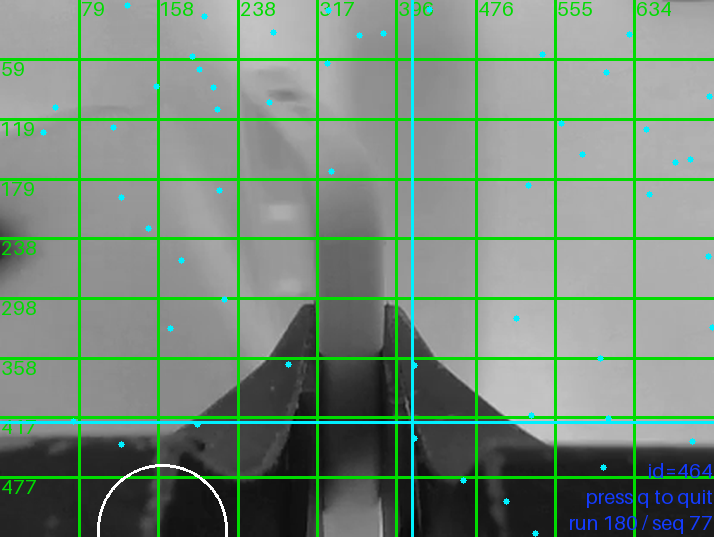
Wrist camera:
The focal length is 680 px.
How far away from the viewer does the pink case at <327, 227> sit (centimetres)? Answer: 10.3
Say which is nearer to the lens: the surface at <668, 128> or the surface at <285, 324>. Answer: surface at <668, 128>
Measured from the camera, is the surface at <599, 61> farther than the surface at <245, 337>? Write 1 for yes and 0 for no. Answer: 0
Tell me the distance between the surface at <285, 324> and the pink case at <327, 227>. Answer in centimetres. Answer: 15.6
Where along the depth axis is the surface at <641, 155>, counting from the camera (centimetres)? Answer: 20.4
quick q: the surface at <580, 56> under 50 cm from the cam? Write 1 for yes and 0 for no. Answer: 1
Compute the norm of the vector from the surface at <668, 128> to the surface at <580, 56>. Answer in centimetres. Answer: 3.4
